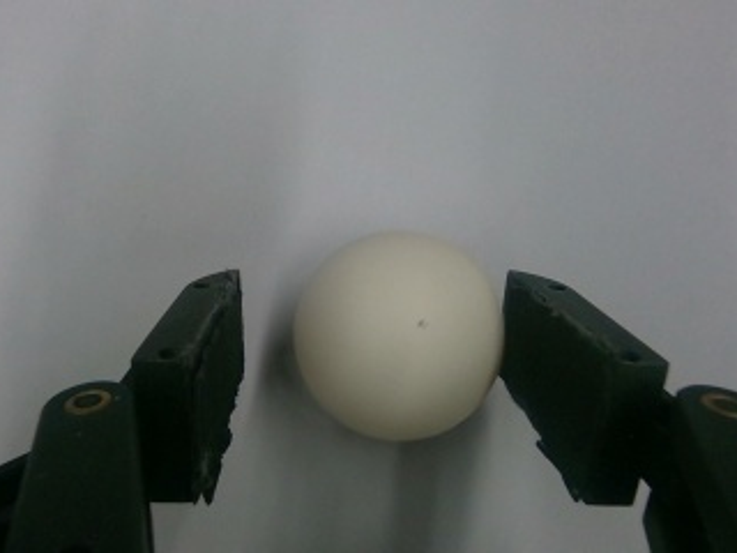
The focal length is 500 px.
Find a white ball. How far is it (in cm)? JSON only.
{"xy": [399, 316], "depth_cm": 8.6}
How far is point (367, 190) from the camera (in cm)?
12.3
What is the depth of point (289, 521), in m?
0.108
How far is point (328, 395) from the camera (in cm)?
9.1
